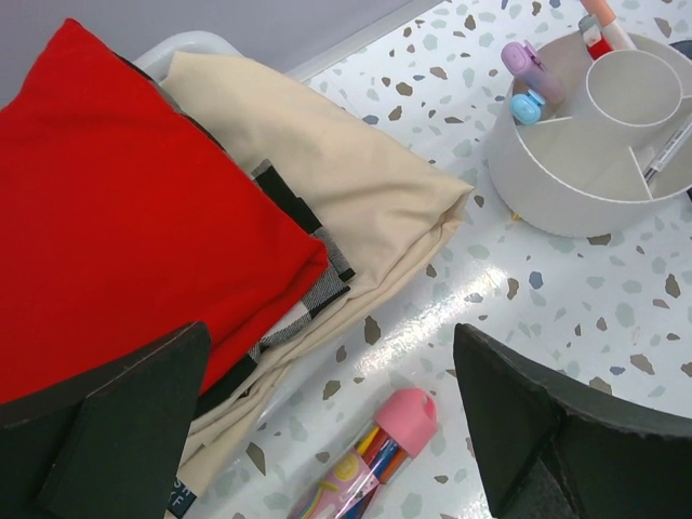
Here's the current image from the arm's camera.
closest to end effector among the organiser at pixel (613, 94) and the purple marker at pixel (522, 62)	The purple marker.
